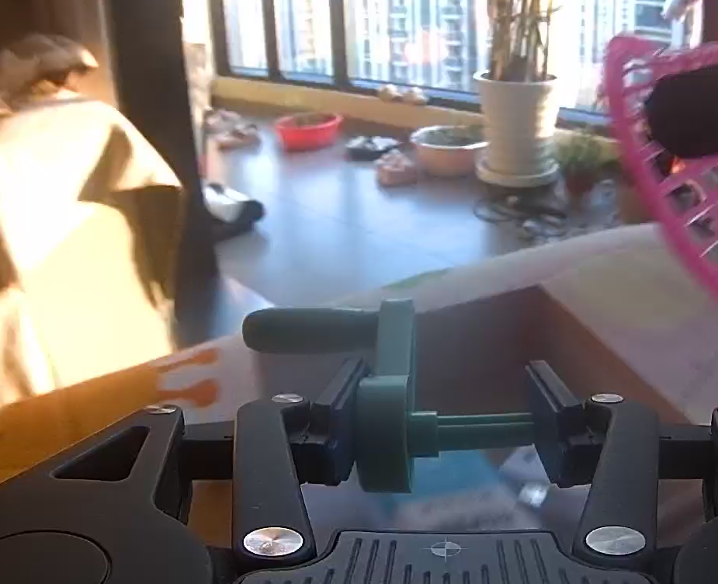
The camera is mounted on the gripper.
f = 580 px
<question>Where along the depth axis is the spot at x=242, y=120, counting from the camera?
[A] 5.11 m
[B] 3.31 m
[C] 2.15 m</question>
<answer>[B] 3.31 m</answer>
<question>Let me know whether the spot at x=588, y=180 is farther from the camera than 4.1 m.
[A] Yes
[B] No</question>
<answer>[B] No</answer>
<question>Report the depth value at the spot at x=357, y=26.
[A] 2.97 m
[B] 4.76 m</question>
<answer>[A] 2.97 m</answer>
